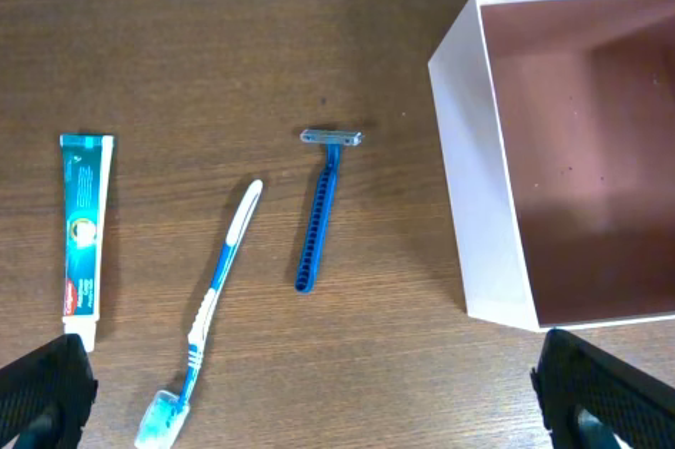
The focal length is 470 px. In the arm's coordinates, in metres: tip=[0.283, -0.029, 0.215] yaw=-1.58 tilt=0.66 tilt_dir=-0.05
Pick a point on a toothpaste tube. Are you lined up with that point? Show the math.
Toothpaste tube: at (86, 148)
Spot straight below the gripper: (304, 308)
Error right in the image ≈ -0.152 m
Error up in the image ≈ 0.107 m
Image right, in the arm's axes = (cos(yaw), sin(yaw)) = (cos(-1.58), sin(-1.58)) = (-0.009, -1.000)
Image up, in the arm's axes = (-sin(yaw), cos(yaw)) = (1.000, -0.009)
Move = error right × image right + error up × image up = -0.152 × (-0.009, -1.000) + 0.107 × (1.000, -0.009) = (0.108, 0.151) m
New position = tip + move = (0.283, -0.029) + (0.108, 0.151) = (0.391, 0.122) m
Length of the move = √(0.108² + 0.151²) = 0.186 m
Lined up (within 0.02 m)? 0.186 ≥ 0.02, so no
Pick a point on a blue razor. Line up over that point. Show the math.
Blue razor: at (331, 137)
Spot straight below the gripper: (304, 308)
Error right in the image ≈ 0.018 m
Error up in the image ≈ 0.118 m
Image right, in the arm's axes = (cos(yaw), sin(yaw)) = (cos(-1.58), sin(-1.58)) = (-0.009, -1.000)
Image up, in the arm's axes = (-sin(yaw), cos(yaw)) = (1.000, -0.009)
Move = error right × image right + error up × image up = 0.018 × (-0.009, -1.000) + 0.118 × (1.000, -0.009) = (0.118, -0.019) m
New position = tip + move = (0.283, -0.029) + (0.118, -0.019) = (0.401, -0.048) m
Length of the move = √(0.118² + (-0.019)²) = 0.120 m
Lined up before the move (within 0.02 m)? 0.120 ≥ 0.02, so no
